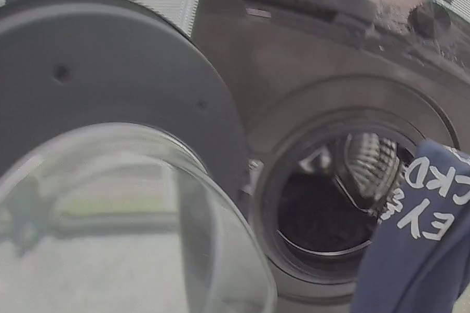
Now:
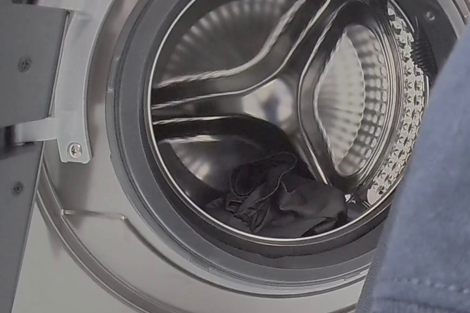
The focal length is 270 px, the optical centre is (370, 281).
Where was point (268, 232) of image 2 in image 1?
[321, 248]
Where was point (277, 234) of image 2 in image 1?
[325, 250]
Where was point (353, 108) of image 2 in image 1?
[370, 154]
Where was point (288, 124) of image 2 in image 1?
[328, 173]
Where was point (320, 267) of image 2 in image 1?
[352, 269]
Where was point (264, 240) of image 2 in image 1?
[323, 254]
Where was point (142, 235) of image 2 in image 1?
[275, 263]
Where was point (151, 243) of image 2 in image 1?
[278, 265]
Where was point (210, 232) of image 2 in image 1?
[299, 255]
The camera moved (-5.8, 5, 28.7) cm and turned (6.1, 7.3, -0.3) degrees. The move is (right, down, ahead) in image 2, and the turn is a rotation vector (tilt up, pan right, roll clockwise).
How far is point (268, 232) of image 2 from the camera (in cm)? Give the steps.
In image 1: (321, 248)
Lens distortion: too large to triangulate
Depth by eye ≈ 31.8 cm
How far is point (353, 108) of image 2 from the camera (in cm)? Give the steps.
In image 1: (370, 154)
Lens distortion: too large to triangulate
Depth by eye ≈ 46.5 cm
